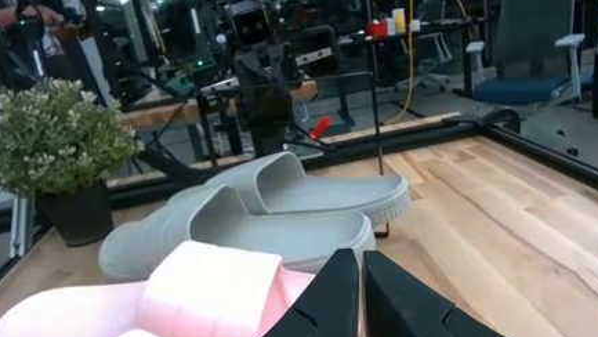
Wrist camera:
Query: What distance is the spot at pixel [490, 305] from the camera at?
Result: 354 mm
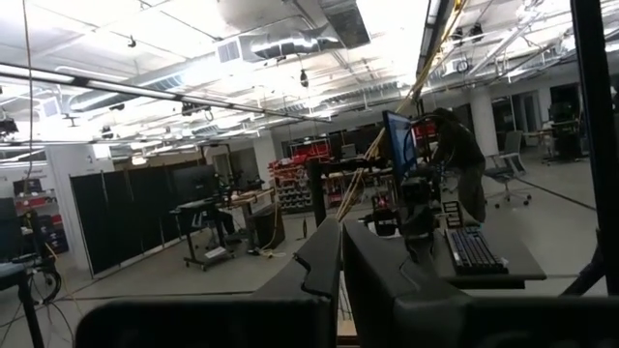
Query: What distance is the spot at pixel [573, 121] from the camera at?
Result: 4633 mm
